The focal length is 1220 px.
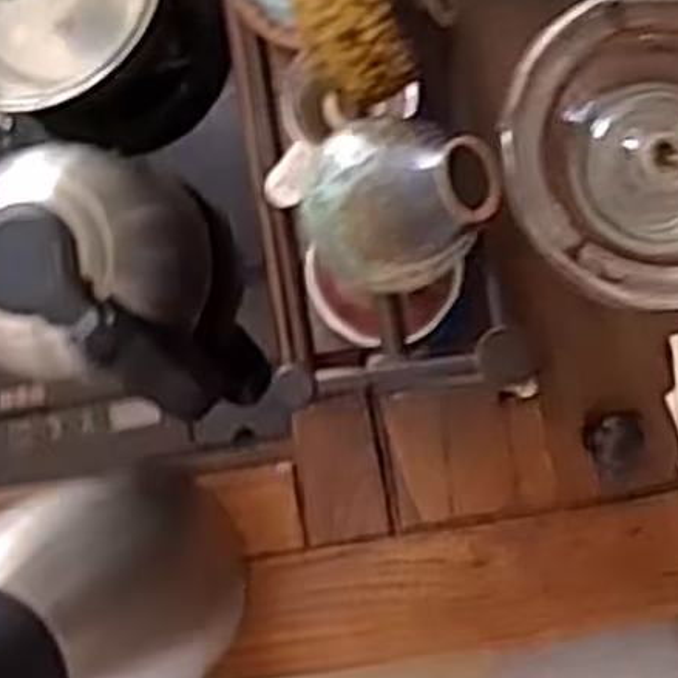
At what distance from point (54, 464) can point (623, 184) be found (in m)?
0.393

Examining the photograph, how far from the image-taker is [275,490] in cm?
72.5

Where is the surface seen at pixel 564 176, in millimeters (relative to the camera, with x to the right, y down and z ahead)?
(124, -89, 657)

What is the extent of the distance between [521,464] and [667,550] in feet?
0.307

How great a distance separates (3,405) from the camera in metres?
0.781

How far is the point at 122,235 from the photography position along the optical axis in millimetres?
645

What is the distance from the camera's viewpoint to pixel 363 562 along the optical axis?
2.377 feet

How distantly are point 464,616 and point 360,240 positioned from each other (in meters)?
0.301

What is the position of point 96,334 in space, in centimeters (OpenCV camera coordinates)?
(-12.1, -0.4, 62.2)

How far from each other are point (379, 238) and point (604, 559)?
0.990ft

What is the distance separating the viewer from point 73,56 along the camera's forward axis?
2.493 feet

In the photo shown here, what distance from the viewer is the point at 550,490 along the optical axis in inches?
27.54

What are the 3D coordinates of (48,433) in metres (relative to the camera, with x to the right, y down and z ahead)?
(-0.180, 0.056, 0.786)

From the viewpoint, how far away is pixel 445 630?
2.357 feet

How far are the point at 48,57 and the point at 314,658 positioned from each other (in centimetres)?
39.4

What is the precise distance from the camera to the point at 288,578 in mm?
725

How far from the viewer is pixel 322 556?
72.5cm

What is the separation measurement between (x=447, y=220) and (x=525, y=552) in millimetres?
284
